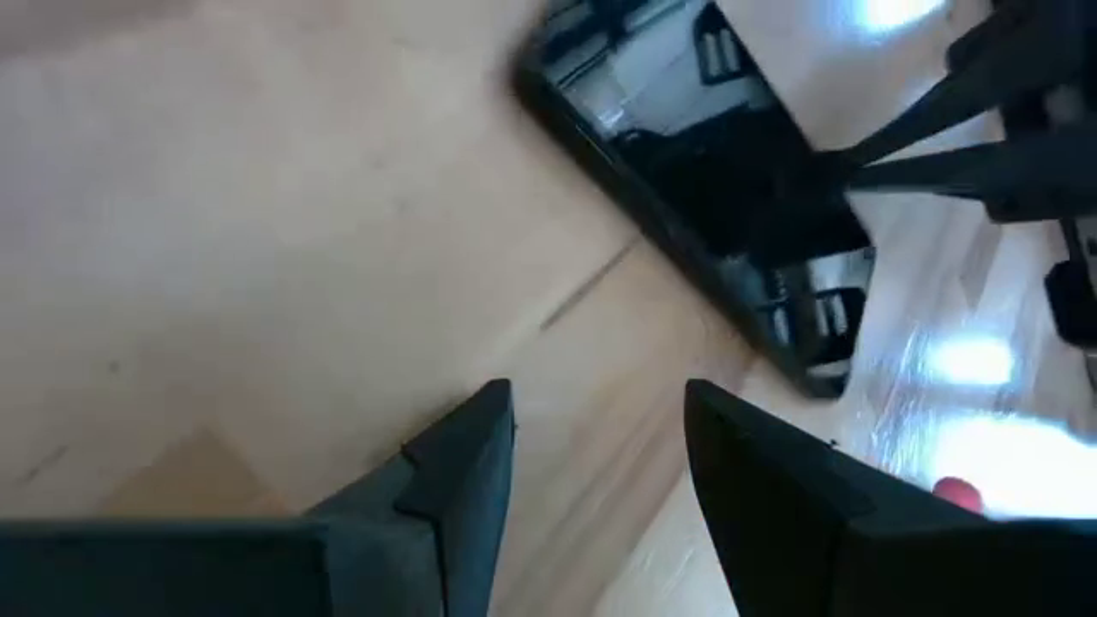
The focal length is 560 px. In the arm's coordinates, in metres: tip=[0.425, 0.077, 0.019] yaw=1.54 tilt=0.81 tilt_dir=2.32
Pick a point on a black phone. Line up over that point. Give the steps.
Black phone: pixel (641, 84)
Going straight down, the gripper lands at: (555, 410)
Error right in the image ≈ 0.020 m
Error up in the image ≈ 0.083 m
Image right, in the arm's axes = (cos(yaw), sin(yaw)) = (cos(1.54), sin(1.54)) = (0.031, 1.000)
Image up, in the arm's axes = (-sin(yaw), cos(yaw)) = (-1.000, 0.031)
Move = error right × image right + error up × image up = 0.020 × (0.031, 1.000) + 0.083 × (-1.000, 0.031) = (-0.082, 0.023) m
Goal = tip + move = (0.425, 0.077) + (-0.082, 0.023) = (0.343, 0.100) m
Length of the move = √((-0.082)² + 0.023²) = 0.085 m
Lined up before the move (within 0.02 m)? 0.085 ≥ 0.02, so no
